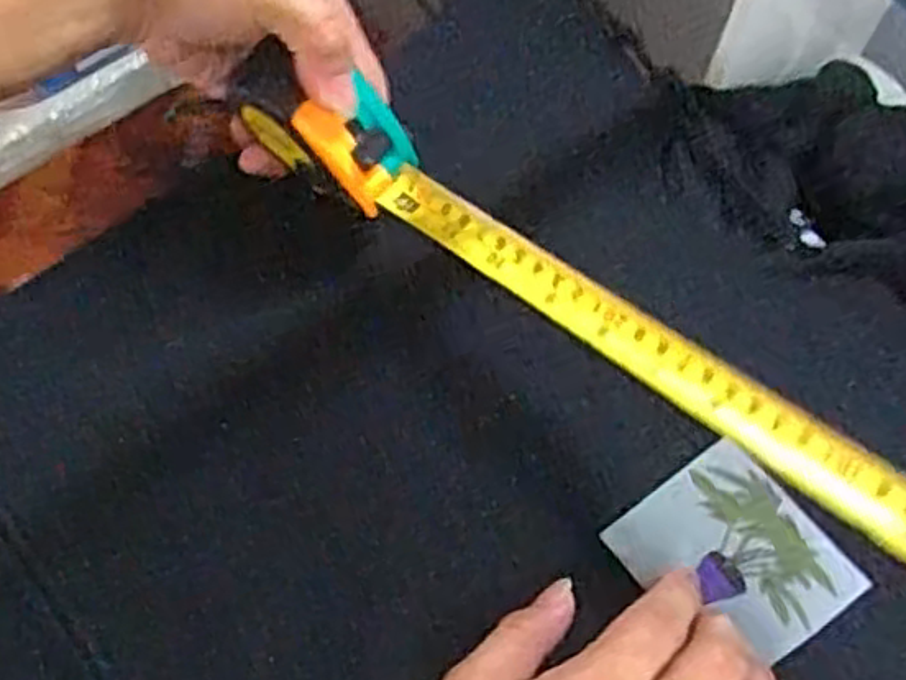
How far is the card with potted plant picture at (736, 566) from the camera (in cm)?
41.8
